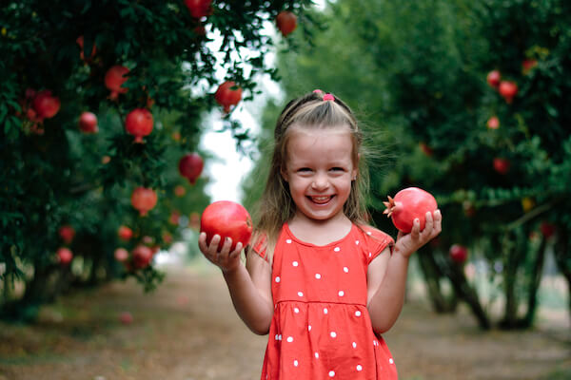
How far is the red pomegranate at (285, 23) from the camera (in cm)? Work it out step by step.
Edge pixels: (286, 10), (286, 36)
Physical size ≈ 13.2 cm
Apparent size = 36 - 10 = 26 px
Focal length ≈ 510 px
Distance = focal length * physical size / apparent size = 510 * 13.2 / 26 = 258.9 cm
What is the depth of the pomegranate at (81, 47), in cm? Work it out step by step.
Edge pixels: (83, 36), (83, 60)
Physical size ≈ 12.1 cm
Apparent size = 60 - 36 = 24 px
Distance = focal length * physical size / apparent size = 510 * 12.1 / 24 = 257.1 cm
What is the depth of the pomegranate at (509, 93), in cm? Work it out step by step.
Edge pixels: (507, 80), (507, 102)
Physical size ≈ 17.3 cm
Apparent size = 102 - 80 = 22 px
Distance = focal length * physical size / apparent size = 510 * 17.3 / 22 = 401.0 cm
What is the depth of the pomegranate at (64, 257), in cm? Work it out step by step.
Edge pixels: (64, 247), (64, 264)
Physical size ≈ 20.5 cm
Apparent size = 264 - 247 = 17 px
Distance = focal length * physical size / apparent size = 510 * 20.5 / 17 = 615.0 cm
